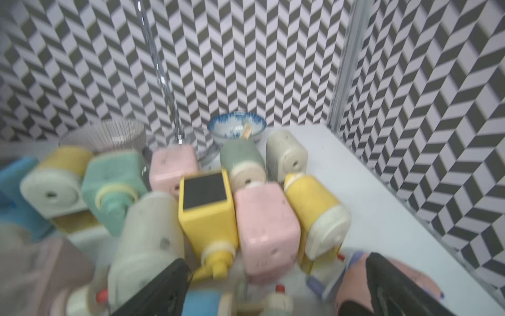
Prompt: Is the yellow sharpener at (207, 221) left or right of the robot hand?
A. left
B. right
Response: A

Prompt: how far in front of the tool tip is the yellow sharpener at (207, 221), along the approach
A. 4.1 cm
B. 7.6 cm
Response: B

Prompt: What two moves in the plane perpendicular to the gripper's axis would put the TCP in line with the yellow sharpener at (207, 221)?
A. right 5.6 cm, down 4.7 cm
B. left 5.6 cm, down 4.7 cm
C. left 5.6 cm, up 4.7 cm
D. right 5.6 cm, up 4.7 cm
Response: B

